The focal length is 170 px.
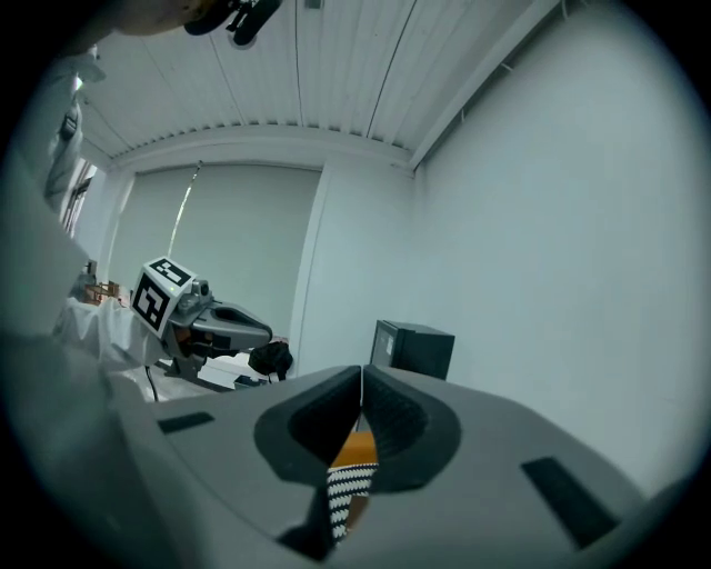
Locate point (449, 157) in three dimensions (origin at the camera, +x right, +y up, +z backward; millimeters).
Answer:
(801, 1124, -1175)

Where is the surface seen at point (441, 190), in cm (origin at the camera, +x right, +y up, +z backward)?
(72.5, 81.9, -128.0)

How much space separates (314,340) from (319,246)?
851 mm

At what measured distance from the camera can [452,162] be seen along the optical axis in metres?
1.133

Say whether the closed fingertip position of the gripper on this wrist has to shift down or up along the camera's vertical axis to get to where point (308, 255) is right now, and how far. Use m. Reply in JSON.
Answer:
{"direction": "up", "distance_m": 0.308}

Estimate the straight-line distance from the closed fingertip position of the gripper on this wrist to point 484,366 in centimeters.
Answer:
93.0

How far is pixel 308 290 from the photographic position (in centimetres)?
143.7

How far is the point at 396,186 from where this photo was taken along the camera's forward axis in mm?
1662

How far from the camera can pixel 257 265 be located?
5.082 feet

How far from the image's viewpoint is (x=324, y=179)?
5.059 ft

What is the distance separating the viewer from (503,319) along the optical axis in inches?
25.10

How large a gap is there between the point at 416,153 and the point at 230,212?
6.941 feet

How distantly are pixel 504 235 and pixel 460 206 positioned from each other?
0.472m

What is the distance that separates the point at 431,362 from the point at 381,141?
2186 mm

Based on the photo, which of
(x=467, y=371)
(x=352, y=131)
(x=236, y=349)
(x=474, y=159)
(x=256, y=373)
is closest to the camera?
(x=236, y=349)

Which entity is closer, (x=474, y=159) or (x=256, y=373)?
(x=474, y=159)

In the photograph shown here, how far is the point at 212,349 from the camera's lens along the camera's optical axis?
16.7 centimetres

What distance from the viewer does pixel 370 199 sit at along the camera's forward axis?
62.97 inches

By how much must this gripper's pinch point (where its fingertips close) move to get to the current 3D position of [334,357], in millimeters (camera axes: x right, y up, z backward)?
(-212, -610, -1308)

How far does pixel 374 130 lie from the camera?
141.3 cm

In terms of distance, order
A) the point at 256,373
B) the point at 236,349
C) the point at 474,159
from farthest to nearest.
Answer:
the point at 256,373 > the point at 474,159 > the point at 236,349

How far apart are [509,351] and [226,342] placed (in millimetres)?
956

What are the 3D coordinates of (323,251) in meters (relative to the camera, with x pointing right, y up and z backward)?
(-0.324, 0.287, -1.486)

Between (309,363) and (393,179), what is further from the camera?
(393,179)

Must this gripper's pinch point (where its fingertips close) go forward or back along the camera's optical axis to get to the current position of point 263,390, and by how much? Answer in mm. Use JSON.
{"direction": "back", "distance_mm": 42}

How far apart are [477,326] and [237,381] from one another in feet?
6.161

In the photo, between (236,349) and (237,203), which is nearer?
(236,349)
